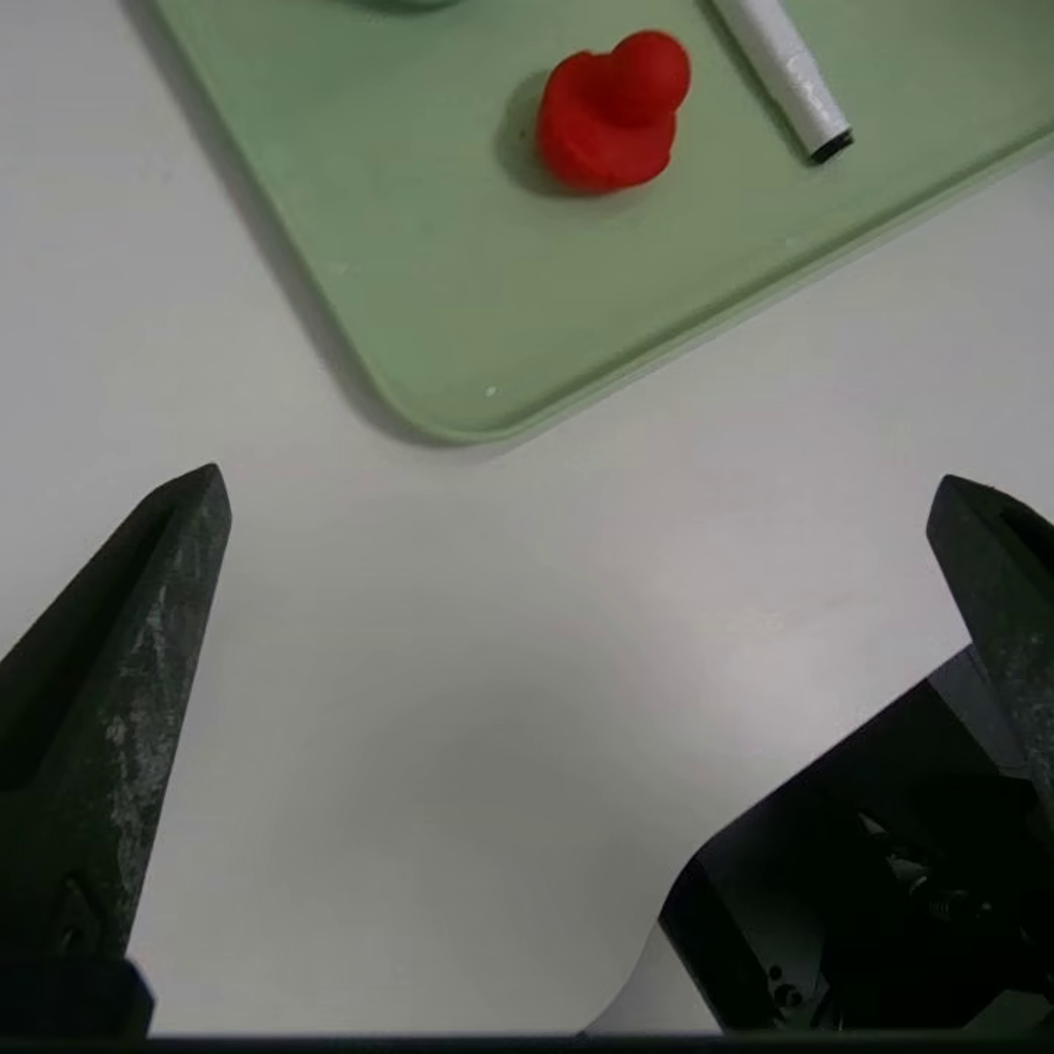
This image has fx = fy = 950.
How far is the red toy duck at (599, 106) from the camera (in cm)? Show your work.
True size ≈ 4.3 cm
Opposite edges: (544, 92), (674, 125)
Size in the image = sqrt((674 - 544)^2 + (125 - 92)^2) = 134 px
Distance = focal length * true size / size in the image = 950 * 4.3 / 134 = 30.5 cm
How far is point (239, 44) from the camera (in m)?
0.29
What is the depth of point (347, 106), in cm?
29.5
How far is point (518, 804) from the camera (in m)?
0.28
